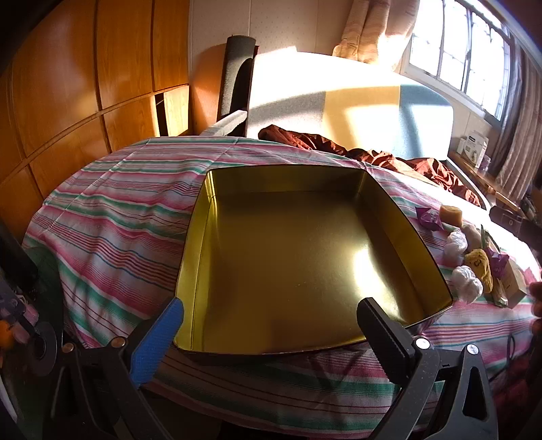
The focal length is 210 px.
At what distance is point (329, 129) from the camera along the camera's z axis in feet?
2.930

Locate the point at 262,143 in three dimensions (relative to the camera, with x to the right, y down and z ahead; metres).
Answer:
(-0.019, -0.248, 0.514)

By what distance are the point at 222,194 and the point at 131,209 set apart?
175 millimetres

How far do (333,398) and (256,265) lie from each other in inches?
6.80

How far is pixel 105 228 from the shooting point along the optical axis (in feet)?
0.892

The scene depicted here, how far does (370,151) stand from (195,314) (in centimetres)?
57.2

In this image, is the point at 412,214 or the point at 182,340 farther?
the point at 412,214

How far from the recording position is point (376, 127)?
2.709ft

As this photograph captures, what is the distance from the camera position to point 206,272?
23.8cm

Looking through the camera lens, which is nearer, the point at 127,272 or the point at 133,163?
the point at 127,272

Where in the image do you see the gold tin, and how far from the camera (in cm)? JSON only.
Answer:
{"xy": [190, 257], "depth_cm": 20.7}

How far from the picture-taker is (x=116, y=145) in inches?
26.59

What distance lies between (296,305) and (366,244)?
0.143 meters

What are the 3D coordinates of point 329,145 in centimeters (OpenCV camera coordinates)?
(17.9, -27.6, 56.6)

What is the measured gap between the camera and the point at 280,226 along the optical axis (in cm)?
29.7

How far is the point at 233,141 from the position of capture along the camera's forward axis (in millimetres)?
530

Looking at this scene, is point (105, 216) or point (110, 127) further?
point (110, 127)

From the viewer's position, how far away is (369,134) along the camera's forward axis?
2.817 feet
